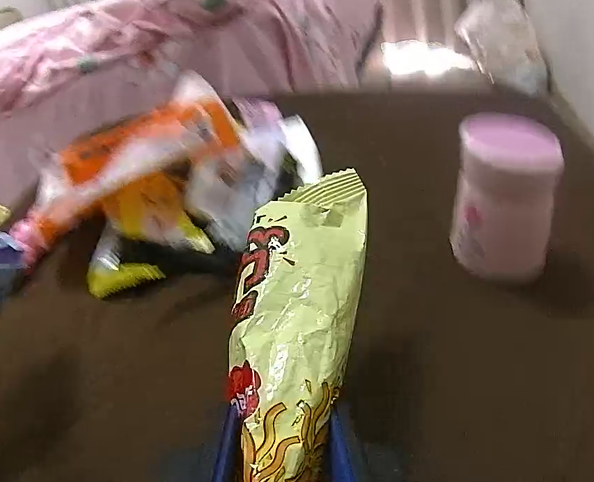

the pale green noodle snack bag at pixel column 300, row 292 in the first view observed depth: 127mm.
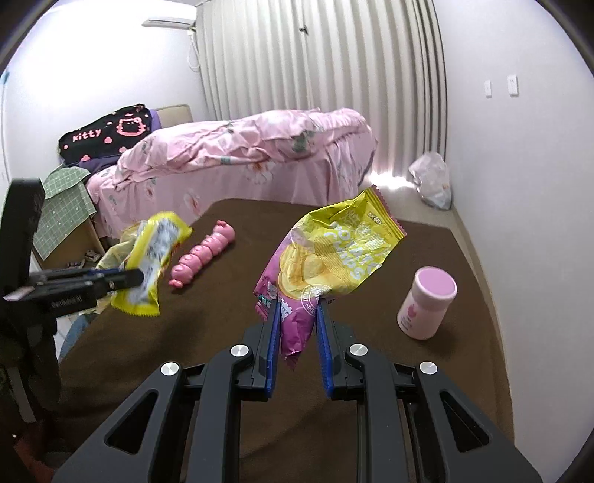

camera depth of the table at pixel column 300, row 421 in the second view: 156mm.
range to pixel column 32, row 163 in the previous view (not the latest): 739mm.
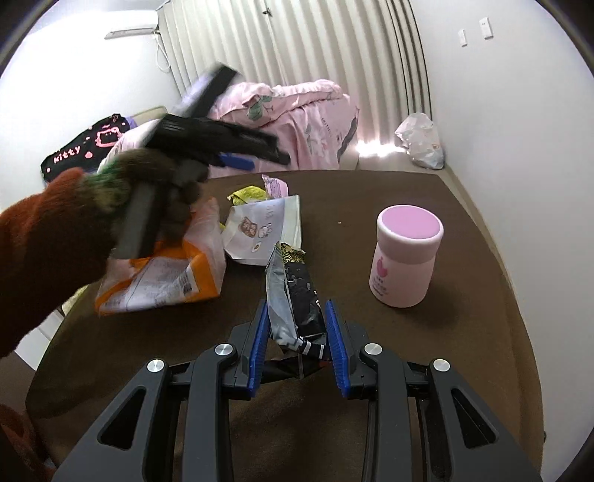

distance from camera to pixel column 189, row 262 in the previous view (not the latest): 303mm.
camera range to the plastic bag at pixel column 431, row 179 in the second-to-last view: 1506mm.
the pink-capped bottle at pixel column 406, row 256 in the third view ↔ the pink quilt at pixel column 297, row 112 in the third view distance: 564mm.
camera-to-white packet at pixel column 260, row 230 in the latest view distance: 235mm.
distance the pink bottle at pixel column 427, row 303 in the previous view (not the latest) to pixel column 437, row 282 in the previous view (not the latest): 26mm.
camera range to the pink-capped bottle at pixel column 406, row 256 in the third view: 141mm.
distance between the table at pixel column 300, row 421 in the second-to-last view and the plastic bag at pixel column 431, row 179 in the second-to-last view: 1833mm.
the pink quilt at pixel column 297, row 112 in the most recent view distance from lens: 551mm.
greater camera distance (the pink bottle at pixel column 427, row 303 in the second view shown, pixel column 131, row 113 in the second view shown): Pixel column 131, row 113 in the second view shown.
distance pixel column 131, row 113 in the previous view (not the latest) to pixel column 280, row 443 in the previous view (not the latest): 2567mm.
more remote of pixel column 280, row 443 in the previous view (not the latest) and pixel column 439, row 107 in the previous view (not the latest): Pixel column 439, row 107 in the previous view (not the latest).
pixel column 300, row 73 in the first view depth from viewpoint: 585mm.
